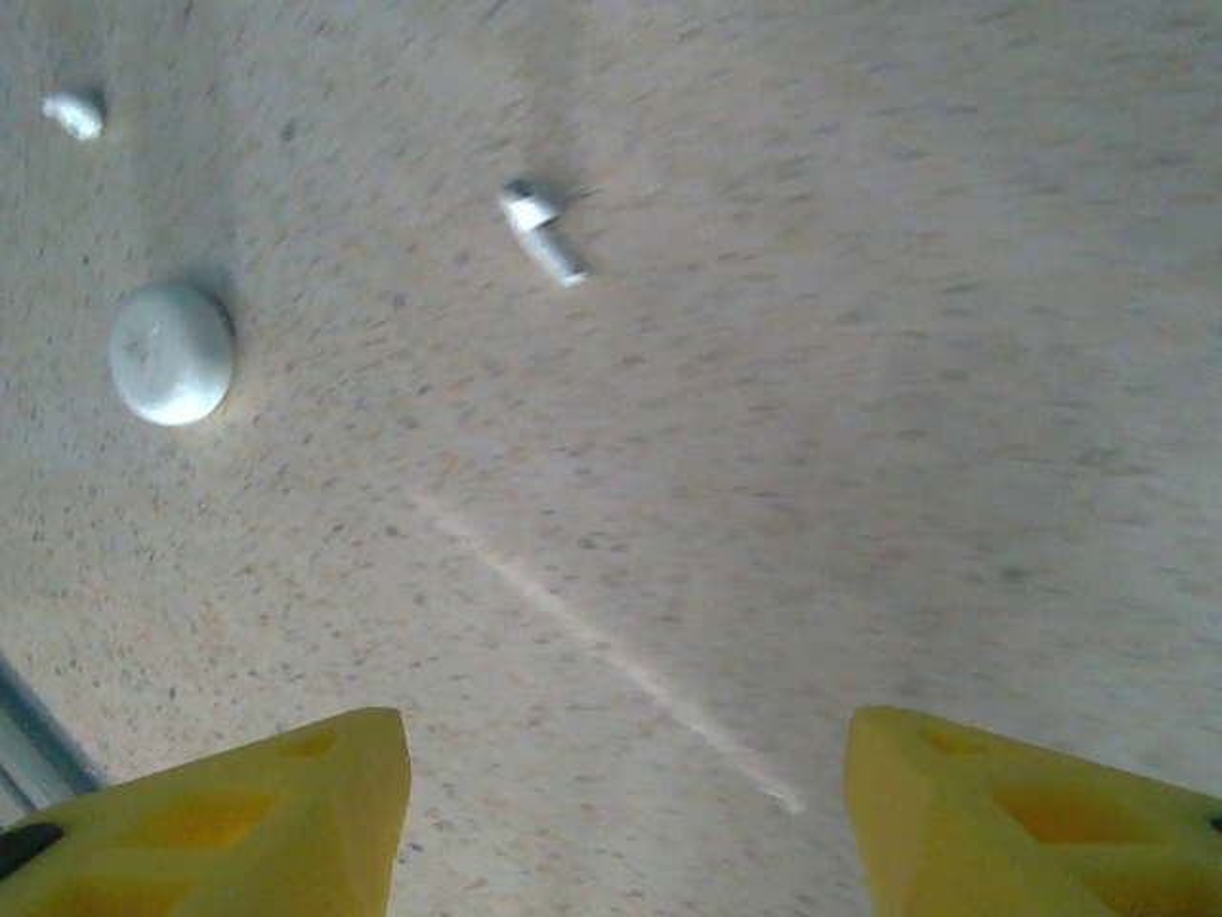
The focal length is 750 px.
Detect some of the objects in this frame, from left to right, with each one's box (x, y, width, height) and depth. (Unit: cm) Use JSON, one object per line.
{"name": "small silver metal part", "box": [42, 92, 63, 49], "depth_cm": 27.5}
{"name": "silver round knob", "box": [109, 283, 126, 143], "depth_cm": 25.1}
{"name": "small silver metal part", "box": [498, 178, 90, 109], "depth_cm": 20.0}

